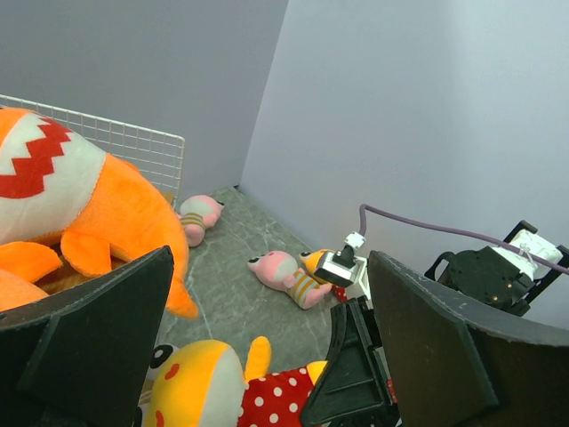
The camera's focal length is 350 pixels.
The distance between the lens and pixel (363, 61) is 32.8 in.
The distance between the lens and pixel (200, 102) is 35.2 in.
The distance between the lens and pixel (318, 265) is 15.3 in.
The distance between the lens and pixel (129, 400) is 4.3 in.
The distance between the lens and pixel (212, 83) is 34.8 in.
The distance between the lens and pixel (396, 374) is 4.4 in.
